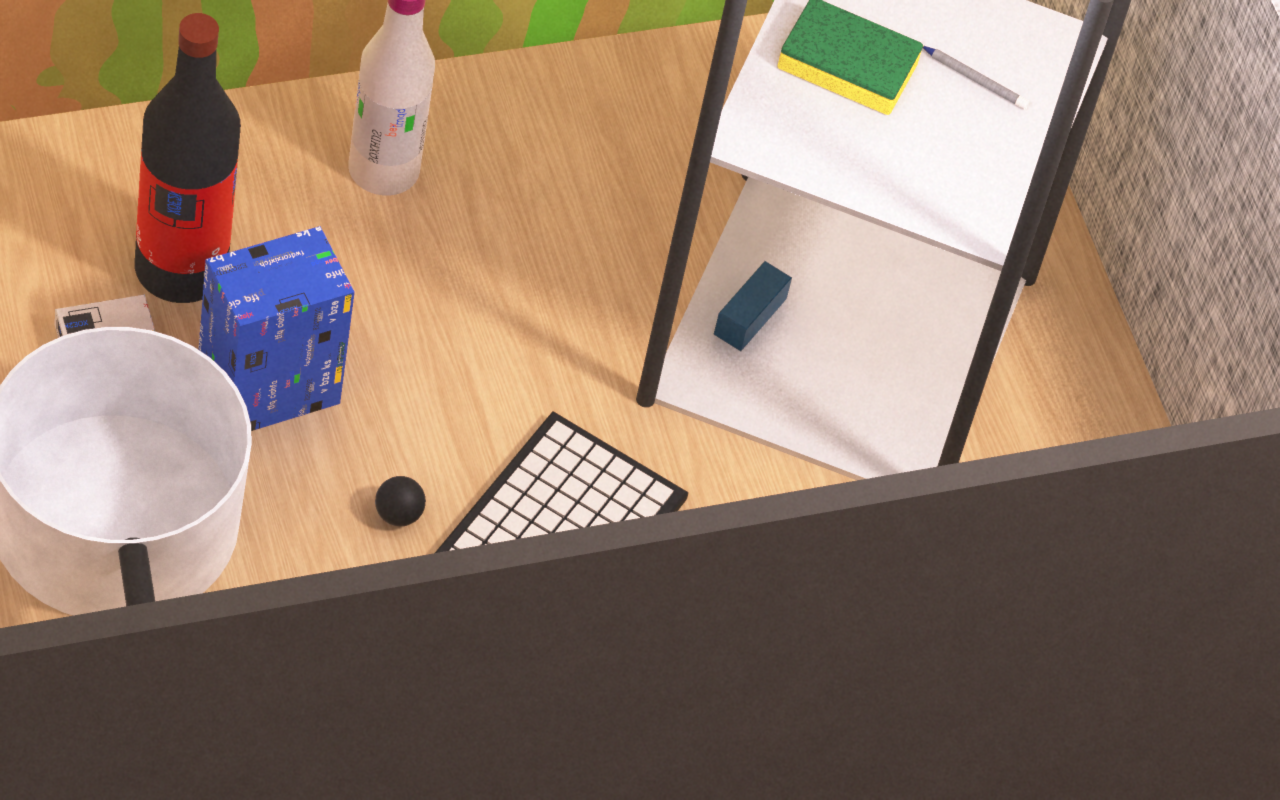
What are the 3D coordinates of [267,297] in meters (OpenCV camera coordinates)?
(-0.287, -0.079, 3.367)

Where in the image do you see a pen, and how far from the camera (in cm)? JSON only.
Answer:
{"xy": [977, 77], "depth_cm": 335.4}

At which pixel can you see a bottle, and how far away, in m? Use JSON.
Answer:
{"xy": [187, 170], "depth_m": 3.400}

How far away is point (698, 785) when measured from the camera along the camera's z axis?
10.269 ft

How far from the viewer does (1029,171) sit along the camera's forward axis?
10.879ft

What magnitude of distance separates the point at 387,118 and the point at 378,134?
0.079 feet

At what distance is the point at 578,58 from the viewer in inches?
147.42

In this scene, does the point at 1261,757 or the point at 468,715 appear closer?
the point at 468,715

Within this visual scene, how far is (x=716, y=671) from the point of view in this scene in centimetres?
299.8

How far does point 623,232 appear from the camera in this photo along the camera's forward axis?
3.642 meters

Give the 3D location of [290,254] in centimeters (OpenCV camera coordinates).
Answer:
(-27.1, -11.3, 339.3)

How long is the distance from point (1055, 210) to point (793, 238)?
0.737 ft

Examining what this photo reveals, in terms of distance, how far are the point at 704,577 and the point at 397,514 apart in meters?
0.578

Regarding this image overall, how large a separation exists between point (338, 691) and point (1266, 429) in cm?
64.8

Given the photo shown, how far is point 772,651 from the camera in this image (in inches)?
118.02

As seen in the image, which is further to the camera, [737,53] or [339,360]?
[737,53]

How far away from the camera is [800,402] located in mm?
3556

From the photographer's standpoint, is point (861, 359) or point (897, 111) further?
point (861, 359)

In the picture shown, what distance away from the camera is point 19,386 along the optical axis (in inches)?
132.44
